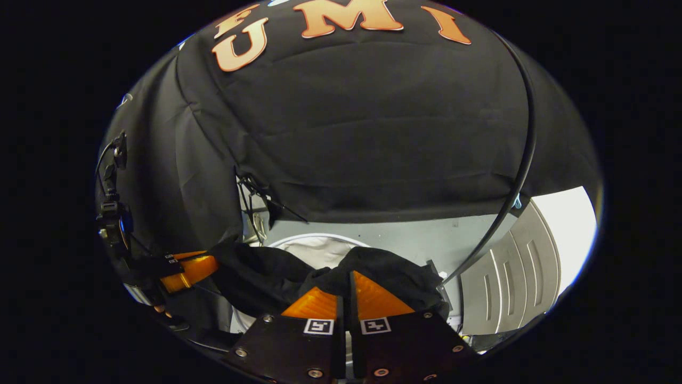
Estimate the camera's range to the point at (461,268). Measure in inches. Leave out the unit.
16.6

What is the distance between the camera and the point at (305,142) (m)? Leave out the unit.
0.670

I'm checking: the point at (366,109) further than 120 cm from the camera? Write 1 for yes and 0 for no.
0

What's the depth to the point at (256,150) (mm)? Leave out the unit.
722

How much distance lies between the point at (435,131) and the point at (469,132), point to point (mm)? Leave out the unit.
178

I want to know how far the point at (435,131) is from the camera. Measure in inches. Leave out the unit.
22.2

